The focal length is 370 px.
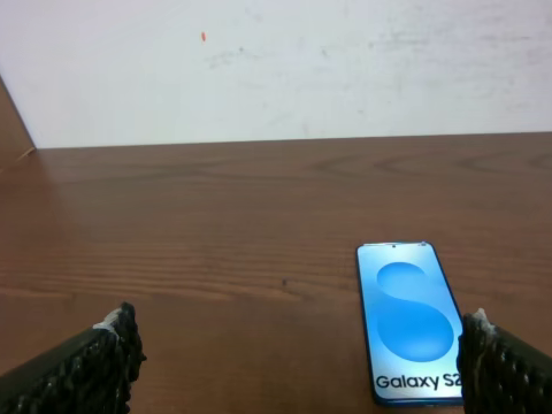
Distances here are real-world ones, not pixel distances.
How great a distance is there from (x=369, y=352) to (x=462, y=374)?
18.4 cm

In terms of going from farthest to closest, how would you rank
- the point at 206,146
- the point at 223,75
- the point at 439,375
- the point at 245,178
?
the point at 206,146, the point at 223,75, the point at 245,178, the point at 439,375

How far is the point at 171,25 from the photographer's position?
55.6 cm

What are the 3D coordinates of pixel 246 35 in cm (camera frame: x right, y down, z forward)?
(-4.2, -25.0, 54.6)

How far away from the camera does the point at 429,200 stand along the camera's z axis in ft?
1.404

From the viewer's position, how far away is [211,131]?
2.074ft

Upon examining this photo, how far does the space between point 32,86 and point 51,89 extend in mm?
31

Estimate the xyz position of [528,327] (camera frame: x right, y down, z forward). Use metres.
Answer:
(0.193, 0.092, 0.270)

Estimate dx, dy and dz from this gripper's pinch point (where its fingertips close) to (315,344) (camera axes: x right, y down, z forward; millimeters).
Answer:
(24, 71, 188)

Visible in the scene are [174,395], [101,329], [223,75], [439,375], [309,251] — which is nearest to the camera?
[101,329]

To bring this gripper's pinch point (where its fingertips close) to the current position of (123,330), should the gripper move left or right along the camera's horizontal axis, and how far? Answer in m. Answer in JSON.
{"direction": "left", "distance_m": 0.044}

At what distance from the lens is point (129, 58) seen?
1.933 ft

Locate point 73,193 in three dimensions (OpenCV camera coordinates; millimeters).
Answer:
(-281, -18, 539)

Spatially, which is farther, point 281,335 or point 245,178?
point 245,178

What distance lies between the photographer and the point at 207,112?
61.6 centimetres

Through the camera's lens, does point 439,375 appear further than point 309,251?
No

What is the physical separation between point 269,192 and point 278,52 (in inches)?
8.68

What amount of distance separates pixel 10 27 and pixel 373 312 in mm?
668

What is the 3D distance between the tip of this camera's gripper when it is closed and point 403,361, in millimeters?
194

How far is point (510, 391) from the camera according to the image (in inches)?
2.87

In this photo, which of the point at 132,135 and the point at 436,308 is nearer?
the point at 436,308

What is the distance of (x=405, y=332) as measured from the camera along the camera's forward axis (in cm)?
27.2

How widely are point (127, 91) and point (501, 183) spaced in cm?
57.0

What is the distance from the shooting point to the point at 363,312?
29.6cm

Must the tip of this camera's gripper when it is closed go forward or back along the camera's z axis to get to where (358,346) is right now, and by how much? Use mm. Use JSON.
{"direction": "forward", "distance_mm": 181}

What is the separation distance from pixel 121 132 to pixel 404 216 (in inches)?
19.57

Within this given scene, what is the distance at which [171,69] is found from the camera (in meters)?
0.588
